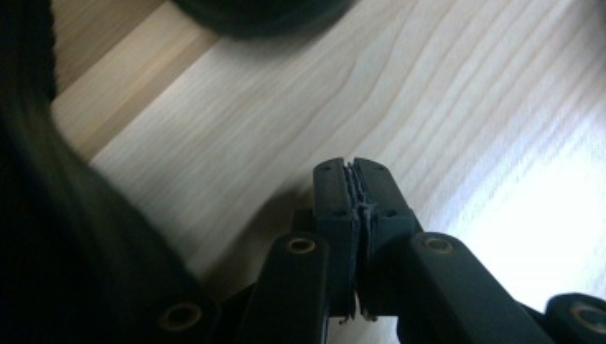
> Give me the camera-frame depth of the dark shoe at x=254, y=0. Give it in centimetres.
About 14.0 centimetres.
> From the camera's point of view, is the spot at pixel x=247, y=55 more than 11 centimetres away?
Yes
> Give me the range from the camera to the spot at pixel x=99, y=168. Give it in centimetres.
It's about 13.4 centimetres away.
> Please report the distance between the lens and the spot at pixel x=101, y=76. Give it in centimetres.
Maybe 13.6 centimetres.
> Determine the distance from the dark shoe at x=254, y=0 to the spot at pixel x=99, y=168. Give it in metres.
Roughly 0.086 metres in a straight line.
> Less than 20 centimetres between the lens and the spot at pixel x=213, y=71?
Yes
